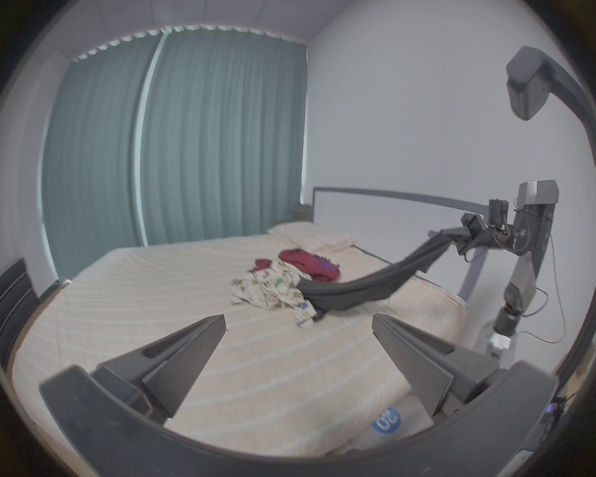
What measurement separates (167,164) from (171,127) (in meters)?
0.37

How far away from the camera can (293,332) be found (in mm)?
469

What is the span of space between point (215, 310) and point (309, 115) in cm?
204.3

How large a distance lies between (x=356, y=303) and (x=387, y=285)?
132 millimetres

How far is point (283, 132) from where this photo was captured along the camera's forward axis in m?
1.63

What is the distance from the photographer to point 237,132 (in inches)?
55.49

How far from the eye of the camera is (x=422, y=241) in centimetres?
71.4

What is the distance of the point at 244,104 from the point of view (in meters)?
1.34

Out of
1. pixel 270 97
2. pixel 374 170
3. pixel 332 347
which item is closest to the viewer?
pixel 332 347

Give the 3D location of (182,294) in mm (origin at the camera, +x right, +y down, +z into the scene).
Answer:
(-499, 244, 589)

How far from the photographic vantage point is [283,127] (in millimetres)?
1605

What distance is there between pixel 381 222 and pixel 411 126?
1.973 ft

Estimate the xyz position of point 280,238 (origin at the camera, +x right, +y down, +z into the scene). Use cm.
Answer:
(-14.2, 0.5, 137.4)

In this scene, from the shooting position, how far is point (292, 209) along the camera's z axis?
1.96 m

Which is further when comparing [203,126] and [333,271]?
[203,126]

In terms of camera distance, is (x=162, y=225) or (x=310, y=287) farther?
(x=162, y=225)

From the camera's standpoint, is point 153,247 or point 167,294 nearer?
point 167,294

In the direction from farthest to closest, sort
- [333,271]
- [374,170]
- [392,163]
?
1. [374,170]
2. [392,163]
3. [333,271]

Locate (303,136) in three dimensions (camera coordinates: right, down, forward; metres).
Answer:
(0.069, -1.216, 1.726)

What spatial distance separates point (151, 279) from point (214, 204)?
3.416 feet

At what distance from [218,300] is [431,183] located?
1.12 metres

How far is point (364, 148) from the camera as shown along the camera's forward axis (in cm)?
100.5

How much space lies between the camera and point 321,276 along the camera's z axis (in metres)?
0.73
